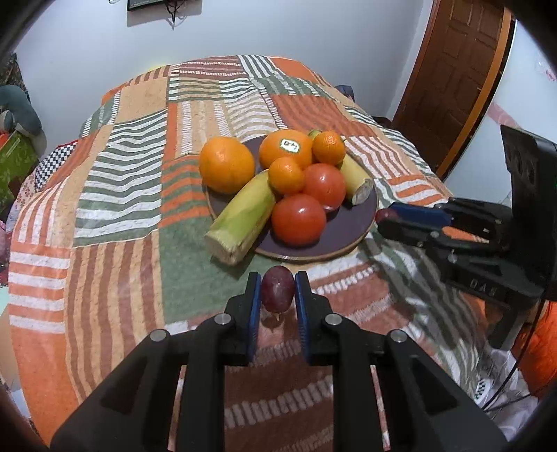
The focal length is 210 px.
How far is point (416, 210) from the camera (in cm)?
15.5
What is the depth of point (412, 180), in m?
0.290
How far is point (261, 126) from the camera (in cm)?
31.7
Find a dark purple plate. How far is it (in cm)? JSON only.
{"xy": [352, 223], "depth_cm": 21.4}
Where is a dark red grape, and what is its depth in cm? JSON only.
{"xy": [277, 291], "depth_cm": 11.1}
